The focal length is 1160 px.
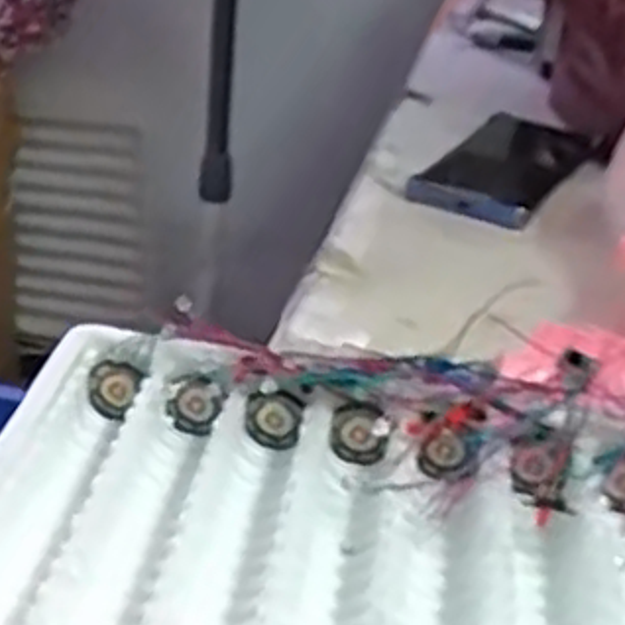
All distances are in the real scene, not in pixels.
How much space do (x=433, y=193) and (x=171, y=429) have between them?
1.198 ft

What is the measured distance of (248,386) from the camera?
1.496 feet

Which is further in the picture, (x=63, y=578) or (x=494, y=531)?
(x=494, y=531)

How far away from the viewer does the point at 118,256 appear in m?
1.648

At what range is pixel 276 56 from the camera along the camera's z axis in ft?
4.218

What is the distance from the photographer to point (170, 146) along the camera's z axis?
4.836ft

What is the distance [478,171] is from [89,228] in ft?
2.596

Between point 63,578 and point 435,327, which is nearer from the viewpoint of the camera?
point 63,578

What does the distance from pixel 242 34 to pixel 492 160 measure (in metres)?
0.443

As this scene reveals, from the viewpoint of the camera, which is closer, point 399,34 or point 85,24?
point 399,34

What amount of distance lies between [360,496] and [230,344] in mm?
84

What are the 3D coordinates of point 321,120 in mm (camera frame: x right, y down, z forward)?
(9, -210, 1275)

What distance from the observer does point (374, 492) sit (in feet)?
1.359

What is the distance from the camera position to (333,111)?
1.253 metres

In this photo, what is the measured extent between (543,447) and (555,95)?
0.553 m

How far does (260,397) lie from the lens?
458 mm

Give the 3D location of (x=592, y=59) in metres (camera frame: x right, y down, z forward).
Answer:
(0.203, -0.185, 0.871)

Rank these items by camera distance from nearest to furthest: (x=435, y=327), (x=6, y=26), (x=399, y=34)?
1. (x=435, y=327)
2. (x=399, y=34)
3. (x=6, y=26)

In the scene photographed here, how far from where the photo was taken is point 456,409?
448 millimetres

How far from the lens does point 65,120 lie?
1605 millimetres

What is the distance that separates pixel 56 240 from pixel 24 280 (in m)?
0.103

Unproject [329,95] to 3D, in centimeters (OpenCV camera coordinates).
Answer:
(1.7, -23.4, 124.9)

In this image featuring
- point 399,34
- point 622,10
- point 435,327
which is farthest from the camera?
point 399,34
